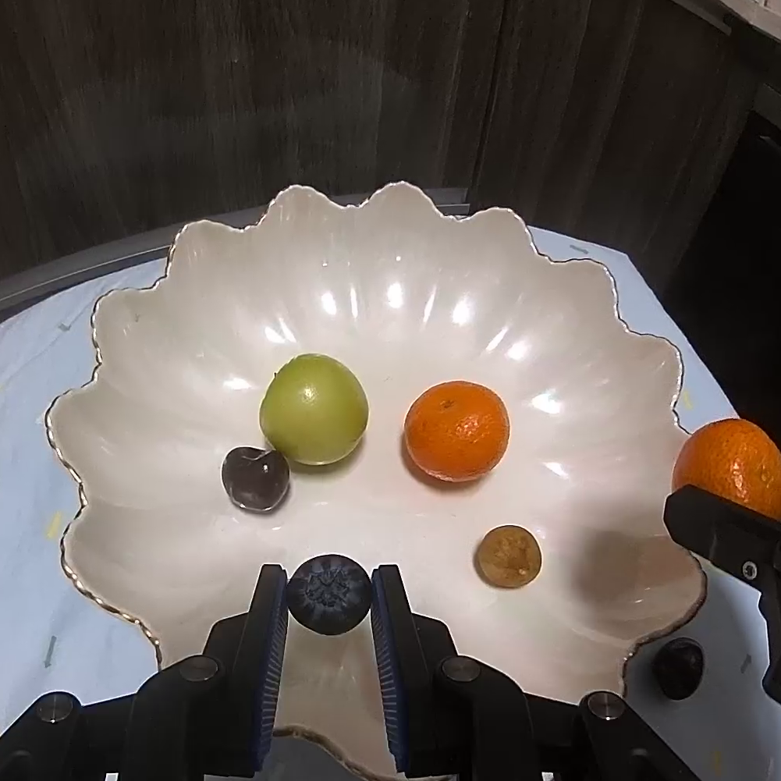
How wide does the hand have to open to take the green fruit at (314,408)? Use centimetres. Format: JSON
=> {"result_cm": 4.6}
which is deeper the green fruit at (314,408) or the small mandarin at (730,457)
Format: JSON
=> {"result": "green fruit"}
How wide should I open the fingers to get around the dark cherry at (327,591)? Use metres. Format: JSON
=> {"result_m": 0.021}
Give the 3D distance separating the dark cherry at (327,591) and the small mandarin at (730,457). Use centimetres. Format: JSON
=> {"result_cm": 12.4}
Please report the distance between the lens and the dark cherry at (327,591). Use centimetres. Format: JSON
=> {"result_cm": 11.7}
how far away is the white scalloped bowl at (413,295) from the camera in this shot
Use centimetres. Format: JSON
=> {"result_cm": 26.5}
